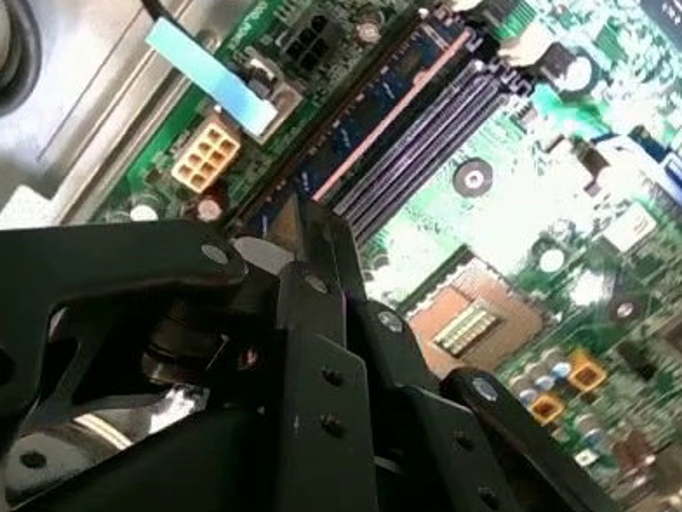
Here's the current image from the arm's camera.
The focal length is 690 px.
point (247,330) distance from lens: 4.5 in
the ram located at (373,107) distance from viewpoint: 6.5 in
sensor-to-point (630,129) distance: 8.0 in
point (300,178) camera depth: 6.9 in
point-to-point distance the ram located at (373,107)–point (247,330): 2.9 in
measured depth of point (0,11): 7.1 in
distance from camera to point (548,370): 9.5 in
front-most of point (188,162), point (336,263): point (336,263)
